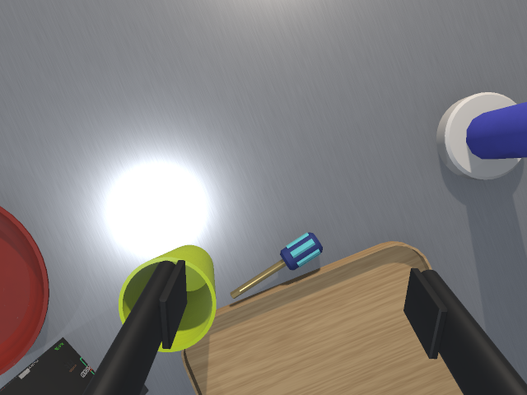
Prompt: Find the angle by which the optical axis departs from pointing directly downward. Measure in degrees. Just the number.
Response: 4

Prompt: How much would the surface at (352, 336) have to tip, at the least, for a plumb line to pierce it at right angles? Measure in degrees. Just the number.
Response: 0

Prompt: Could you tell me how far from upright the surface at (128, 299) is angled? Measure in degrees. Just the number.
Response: 6

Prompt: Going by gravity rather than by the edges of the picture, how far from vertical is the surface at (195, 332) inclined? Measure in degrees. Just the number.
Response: 6

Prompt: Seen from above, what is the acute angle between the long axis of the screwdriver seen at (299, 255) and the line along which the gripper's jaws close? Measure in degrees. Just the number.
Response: 34

